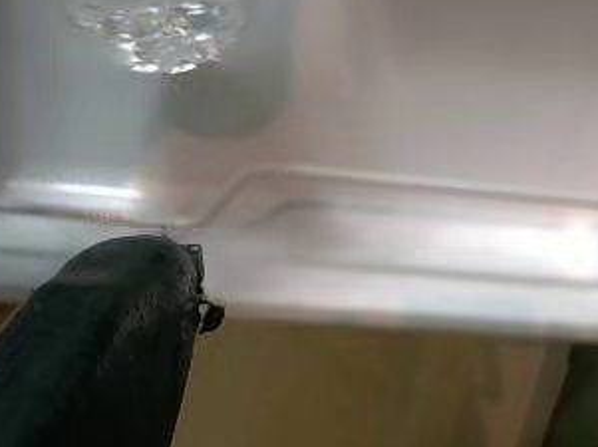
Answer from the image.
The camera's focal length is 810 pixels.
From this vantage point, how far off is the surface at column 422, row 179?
approximately 33.2 cm
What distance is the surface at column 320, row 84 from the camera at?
approximately 31.2 cm
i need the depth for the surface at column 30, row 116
approximately 30.8 cm
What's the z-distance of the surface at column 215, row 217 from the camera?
approximately 32.9 cm
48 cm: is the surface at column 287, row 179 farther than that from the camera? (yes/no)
no
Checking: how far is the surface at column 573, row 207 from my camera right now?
approximately 33.8 cm
